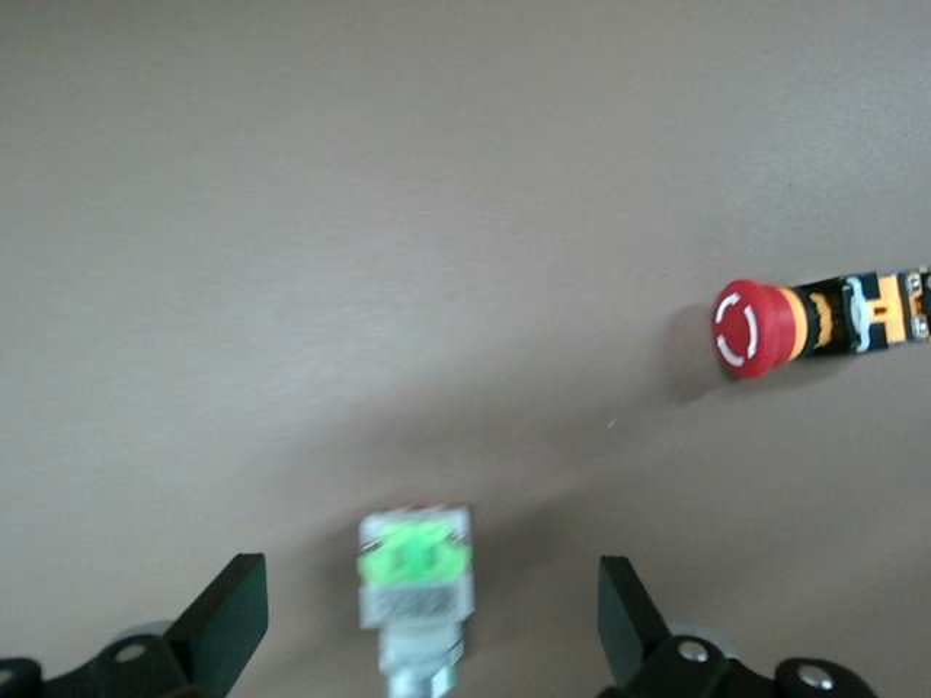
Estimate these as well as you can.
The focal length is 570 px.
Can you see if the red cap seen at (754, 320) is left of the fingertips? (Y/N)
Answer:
N
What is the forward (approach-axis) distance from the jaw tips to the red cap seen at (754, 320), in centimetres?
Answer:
Around 5.7 cm forward.
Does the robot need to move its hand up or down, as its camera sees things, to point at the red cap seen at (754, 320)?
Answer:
Move up in the image.
